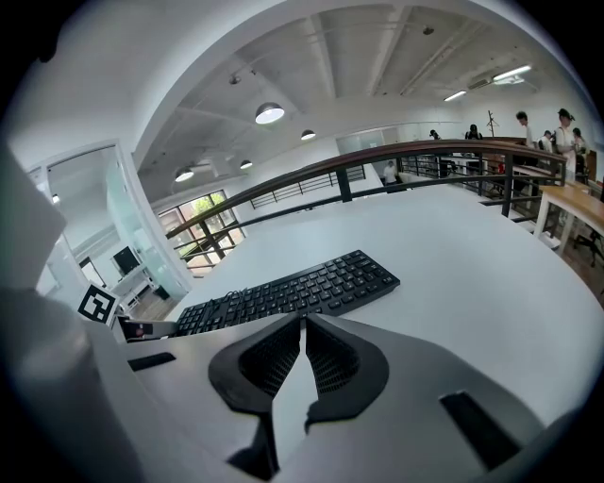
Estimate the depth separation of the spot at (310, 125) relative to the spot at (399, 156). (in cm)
332 cm farther.
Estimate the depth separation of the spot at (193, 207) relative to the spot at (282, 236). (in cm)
335 cm farther.
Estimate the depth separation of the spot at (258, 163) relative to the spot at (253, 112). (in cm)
204 cm farther.
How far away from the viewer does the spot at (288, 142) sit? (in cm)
It's roughly 426 cm from the lens.
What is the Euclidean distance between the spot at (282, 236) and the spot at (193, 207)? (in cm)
I get 501 cm.
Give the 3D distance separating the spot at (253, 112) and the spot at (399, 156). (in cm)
Around 404 cm, point to point.
